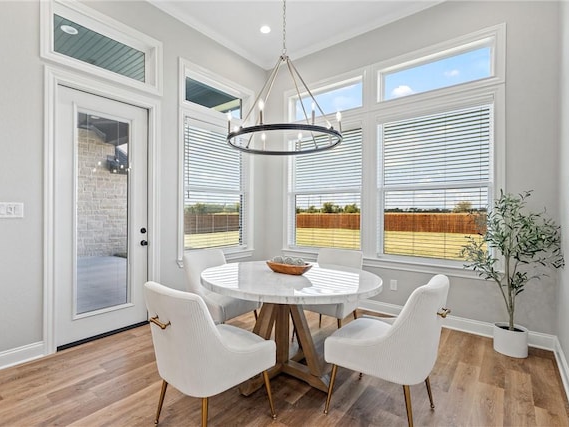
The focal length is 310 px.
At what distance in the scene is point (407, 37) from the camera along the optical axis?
138 inches

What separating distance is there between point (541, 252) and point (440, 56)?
7.16 feet

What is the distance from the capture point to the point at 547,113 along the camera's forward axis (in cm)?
278

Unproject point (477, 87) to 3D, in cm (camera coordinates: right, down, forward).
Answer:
(188, -123, 311)

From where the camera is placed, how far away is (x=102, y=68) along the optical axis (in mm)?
2785

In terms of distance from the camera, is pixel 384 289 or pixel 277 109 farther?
pixel 277 109

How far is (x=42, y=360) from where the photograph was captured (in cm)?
234

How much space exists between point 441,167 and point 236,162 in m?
2.57

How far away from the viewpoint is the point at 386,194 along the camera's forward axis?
12.2ft

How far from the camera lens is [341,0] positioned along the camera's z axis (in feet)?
10.8

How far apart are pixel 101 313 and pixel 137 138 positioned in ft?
5.78

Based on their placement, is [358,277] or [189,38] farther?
[189,38]

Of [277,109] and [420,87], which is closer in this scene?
[420,87]

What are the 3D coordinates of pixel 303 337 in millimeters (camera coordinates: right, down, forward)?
(127, 860, 2143)

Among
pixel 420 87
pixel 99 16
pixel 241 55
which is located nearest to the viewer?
pixel 99 16

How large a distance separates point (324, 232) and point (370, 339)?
8.66 ft

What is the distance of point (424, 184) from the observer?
11.3 feet

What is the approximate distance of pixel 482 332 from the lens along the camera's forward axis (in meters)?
3.07

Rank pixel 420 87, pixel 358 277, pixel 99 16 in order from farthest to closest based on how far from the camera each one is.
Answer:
pixel 420 87 → pixel 99 16 → pixel 358 277

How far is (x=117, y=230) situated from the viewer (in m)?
2.98

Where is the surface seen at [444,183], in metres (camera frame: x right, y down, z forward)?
(1.68, -0.32, 3.33)

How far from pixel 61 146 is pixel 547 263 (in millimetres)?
4320

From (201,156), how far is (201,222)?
833 millimetres
